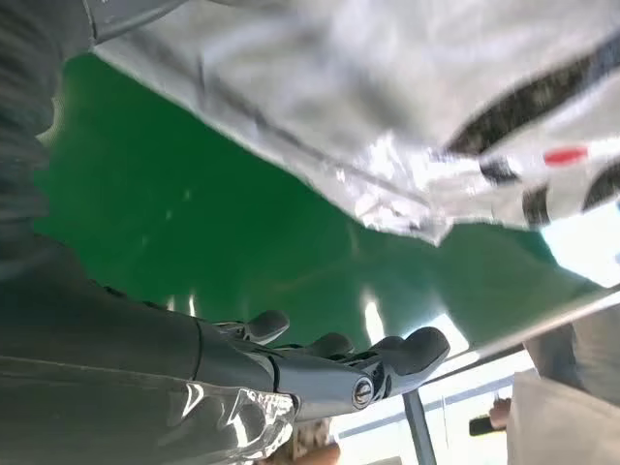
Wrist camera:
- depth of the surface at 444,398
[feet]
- Around 11.0 feet
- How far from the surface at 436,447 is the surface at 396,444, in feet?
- Around 1.1 feet
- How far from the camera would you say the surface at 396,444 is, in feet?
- Around 11.3 feet
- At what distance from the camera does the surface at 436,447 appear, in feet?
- Around 10.7 feet
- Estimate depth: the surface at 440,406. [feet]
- Around 11.0 feet
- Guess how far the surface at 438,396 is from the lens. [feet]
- Around 11.1 feet
